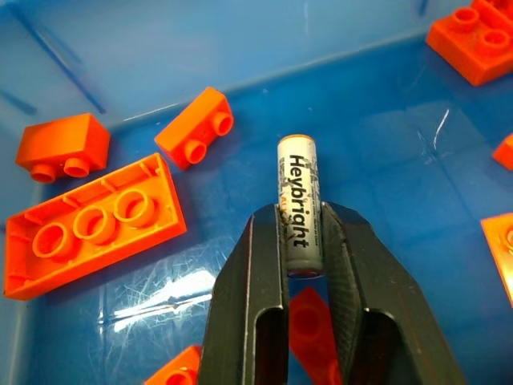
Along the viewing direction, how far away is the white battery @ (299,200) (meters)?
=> The white battery @ (299,200) is at a depth of 0.099 m.
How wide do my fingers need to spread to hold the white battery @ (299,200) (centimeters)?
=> The real width of the white battery @ (299,200) is roughly 1.3 cm.
